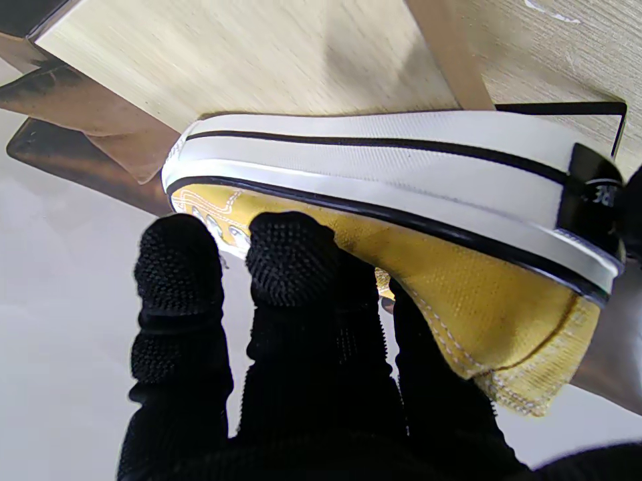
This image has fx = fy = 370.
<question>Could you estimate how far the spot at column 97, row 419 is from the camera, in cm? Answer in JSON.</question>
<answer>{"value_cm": 38.5}</answer>
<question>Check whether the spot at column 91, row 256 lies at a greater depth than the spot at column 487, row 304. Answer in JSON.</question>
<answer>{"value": true}</answer>
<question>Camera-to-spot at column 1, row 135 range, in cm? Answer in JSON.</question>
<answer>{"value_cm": 39.7}</answer>
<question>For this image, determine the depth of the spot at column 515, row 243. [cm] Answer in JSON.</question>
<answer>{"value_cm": 7.6}</answer>
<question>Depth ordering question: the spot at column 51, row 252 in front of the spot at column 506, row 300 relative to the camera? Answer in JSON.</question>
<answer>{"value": false}</answer>
